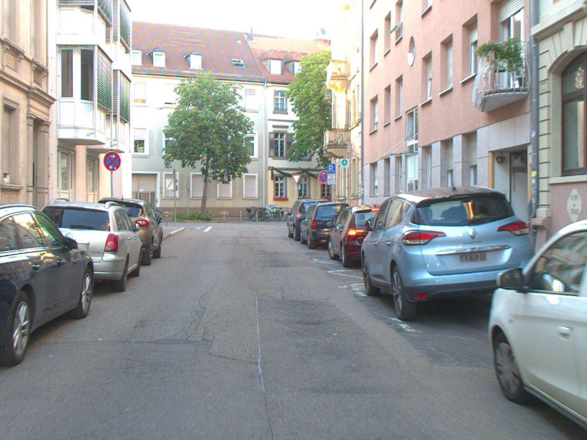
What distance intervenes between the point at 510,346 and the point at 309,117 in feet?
186

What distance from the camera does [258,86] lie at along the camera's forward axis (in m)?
68.2

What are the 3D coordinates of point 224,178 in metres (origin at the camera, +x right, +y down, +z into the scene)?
(-5.72, -3.34, 61.95)

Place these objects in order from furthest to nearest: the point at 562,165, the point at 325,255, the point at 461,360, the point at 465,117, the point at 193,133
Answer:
the point at 193,133 > the point at 325,255 > the point at 465,117 > the point at 562,165 > the point at 461,360

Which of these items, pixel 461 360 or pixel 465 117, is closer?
pixel 461 360

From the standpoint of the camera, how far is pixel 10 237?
7.00 metres

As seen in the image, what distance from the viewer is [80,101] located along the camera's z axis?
2394 cm

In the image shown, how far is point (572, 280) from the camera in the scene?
526 cm

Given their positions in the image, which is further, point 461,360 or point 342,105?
point 342,105

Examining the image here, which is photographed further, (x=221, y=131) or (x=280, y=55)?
(x=280, y=55)

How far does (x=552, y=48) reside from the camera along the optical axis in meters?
14.6

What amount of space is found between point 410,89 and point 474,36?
647cm

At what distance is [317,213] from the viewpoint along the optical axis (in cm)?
2501

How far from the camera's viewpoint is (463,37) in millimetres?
19983

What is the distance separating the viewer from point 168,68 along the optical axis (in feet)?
214

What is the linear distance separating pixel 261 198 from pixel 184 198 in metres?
7.48

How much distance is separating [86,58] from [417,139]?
11887 millimetres

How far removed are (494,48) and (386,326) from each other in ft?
27.4

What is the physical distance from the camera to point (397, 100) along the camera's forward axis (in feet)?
93.4

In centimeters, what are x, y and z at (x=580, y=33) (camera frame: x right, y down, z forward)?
(504, -313, 1336)

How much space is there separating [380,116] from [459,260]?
22.9 meters

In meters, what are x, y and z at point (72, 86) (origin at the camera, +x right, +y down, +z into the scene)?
(-7.97, -4.57, 26.40)

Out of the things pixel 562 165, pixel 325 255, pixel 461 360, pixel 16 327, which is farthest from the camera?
pixel 325 255
